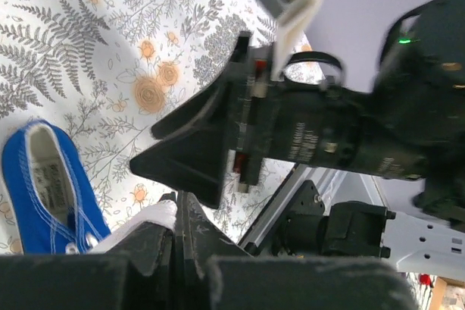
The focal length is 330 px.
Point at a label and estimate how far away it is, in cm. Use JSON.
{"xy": [50, 181], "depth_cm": 28.4}
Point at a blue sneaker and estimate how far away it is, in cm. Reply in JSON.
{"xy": [63, 227], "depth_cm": 27.4}
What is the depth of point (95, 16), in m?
0.359
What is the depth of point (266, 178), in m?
0.503
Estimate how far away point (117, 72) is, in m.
0.368
